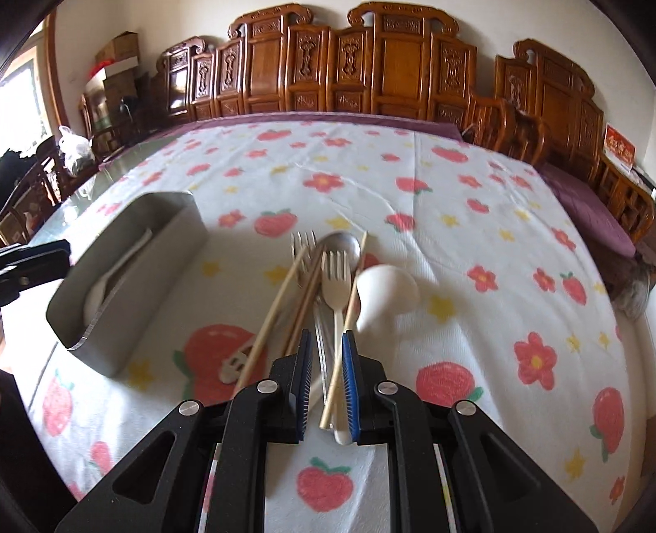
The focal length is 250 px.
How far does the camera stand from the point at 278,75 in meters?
1.040

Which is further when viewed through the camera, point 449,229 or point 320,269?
point 449,229

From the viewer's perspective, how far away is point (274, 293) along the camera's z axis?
21.6 cm

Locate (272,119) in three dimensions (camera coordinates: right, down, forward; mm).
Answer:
(-261, -693, 1036)

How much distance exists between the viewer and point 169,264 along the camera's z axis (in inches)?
8.42

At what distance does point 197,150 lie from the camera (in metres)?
0.505

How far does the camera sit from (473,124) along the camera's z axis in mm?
790

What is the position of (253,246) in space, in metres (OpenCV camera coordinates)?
(-0.077, -0.021, 0.257)

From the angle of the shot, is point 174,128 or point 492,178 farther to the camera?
point 174,128

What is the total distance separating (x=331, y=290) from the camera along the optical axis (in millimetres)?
207

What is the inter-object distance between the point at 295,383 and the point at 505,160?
634 millimetres

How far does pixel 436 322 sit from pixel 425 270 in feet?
0.187

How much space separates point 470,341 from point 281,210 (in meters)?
0.247

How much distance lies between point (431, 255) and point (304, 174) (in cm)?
22.4

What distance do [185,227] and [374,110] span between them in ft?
3.685

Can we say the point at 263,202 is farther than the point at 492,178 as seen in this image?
No

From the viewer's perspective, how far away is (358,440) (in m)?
0.063

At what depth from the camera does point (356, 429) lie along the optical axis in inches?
2.57

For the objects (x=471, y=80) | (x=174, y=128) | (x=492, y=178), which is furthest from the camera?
(x=174, y=128)

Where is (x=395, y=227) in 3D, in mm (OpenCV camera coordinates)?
(74, -44, 272)

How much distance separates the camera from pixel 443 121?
0.951 m

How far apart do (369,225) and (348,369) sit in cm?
20.4

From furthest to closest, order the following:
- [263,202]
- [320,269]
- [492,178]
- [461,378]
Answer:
[492,178] → [263,202] → [320,269] → [461,378]
